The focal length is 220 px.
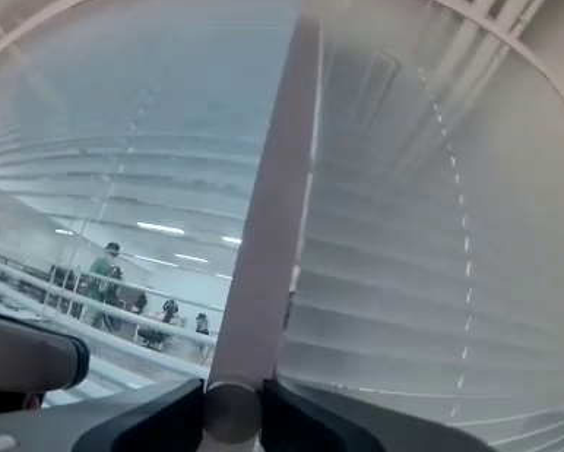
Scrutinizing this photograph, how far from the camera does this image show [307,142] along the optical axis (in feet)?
0.512

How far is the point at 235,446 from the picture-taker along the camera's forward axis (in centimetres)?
8.0

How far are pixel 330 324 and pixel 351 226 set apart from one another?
7.2 cm

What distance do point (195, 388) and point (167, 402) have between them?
1.9cm

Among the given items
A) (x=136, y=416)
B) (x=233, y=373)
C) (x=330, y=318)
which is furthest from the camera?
(x=330, y=318)

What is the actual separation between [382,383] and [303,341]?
0.208ft

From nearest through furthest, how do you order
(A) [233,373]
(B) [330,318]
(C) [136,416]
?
(C) [136,416]
(A) [233,373]
(B) [330,318]

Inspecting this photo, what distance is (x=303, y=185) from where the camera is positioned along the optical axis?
144mm

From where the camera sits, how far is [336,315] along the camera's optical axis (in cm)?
13.7

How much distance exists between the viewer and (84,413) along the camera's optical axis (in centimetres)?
3.8

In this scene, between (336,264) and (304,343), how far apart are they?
0.057 metres

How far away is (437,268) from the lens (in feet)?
0.531

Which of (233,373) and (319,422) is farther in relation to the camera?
(233,373)

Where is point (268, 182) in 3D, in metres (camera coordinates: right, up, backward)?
(-0.008, 0.027, -0.140)

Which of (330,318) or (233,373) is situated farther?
(330,318)

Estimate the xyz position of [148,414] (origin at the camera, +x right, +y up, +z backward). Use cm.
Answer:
(-4.5, -6.6, -5.1)

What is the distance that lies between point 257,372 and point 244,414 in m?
0.024

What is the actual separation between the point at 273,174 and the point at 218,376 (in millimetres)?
124

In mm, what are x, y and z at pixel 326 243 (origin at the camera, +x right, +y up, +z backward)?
(31, -12, -157)

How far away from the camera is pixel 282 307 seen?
11.6cm

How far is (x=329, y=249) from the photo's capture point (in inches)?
6.11

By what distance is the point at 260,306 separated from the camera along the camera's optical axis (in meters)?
0.114

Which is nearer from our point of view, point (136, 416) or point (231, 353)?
point (136, 416)
